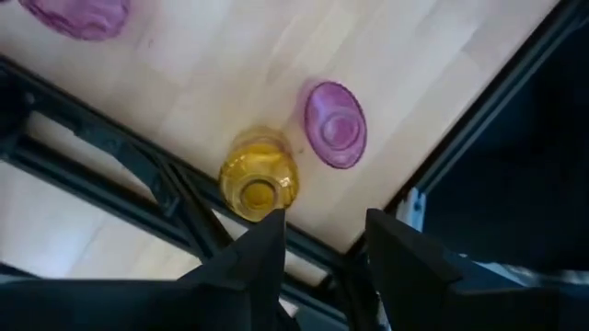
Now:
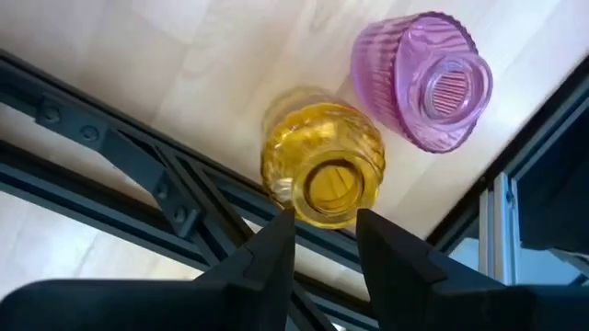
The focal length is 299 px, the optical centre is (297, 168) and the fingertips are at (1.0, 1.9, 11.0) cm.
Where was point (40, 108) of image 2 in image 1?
[80, 126]
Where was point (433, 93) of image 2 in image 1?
[330, 132]
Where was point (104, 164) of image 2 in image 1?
[116, 165]
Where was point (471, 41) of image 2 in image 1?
[353, 103]
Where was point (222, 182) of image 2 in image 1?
[200, 183]
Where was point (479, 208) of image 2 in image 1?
[396, 213]
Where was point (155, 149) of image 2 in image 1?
[154, 157]
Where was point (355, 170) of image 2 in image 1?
[271, 186]
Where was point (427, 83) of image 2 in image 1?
[326, 126]
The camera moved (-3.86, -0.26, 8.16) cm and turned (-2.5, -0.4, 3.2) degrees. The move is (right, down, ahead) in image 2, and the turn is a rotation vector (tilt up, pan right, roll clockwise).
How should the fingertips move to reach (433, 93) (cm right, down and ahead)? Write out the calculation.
Same point in image 1: (330, 132)
Lens distortion: small
Corrected for the turn = (330, 132) rotated by (2.5, 0.4, -3.2) degrees = (330, 117)
Shift in x = 330 − 433 = -103 px
Pixels from centre = 330 − 297 = 33 px
Depth = (focal length × move right − pixels from centre × move ahead) ÷ shift = (299 × (-3.86) − 33 × 8.16) ÷ (-103) = (-1154.14 − 269.28) ÷ (-103) = -1423.42 ÷ (-103) = 13.8 cm
Right of the camera = (x − centre x) × depth ÷ focal length = (433 − 297) × 13.8 ÷ 299 = 6.3 cm
Down from the camera = (y − centre y) × depth ÷ focal length = (93 − 168) × 13.8 ÷ 299 = -3.5 cm
Offset = (right, down, depth) − fingertips = (6.3, -3.5, 13.8) − (1.0, 1.9, 11.0) = (5.3, -5.4, 2.8) cm
Would the fingertips close on that exact spot? no
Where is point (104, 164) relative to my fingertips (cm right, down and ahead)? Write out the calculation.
Same point in image 1: (116, 165)
Lens distortion: small
Corrected for the turn = (116, 165) rotated by (2.5, 0.4, -3.2) degrees = (118, 162)
Shift in x = 118 − 104 = 14 px
Pixels from centre = 118 − 297 = -179 px
Depth = (focal length × move right − pixels from centre × move ahead) ÷ shift = (299 × (-3.86) − (-179) × 8.16) ÷ 14 = (-1154.14 − (-1460.64)) ÷ 14 = 306.5 ÷ 14 = 21.9 cm
Right of the camera = (x − centre x) × depth ÷ focal length = (104 − 297) × 21.9 ÷ 299 = -14.1 cm
Down from the camera = (y − centre y) × depth ÷ focal length = (164 − 168) × 21.9 ÷ 299 = -0.3 cm
Offset = (right, down, depth) − fingertips = (-14.1, -0.3, 21.9) − (1.0, 1.9, 11.0) = (-15.1, -2.2, 10.9) cm
Would the fingertips close on that exact spot? no
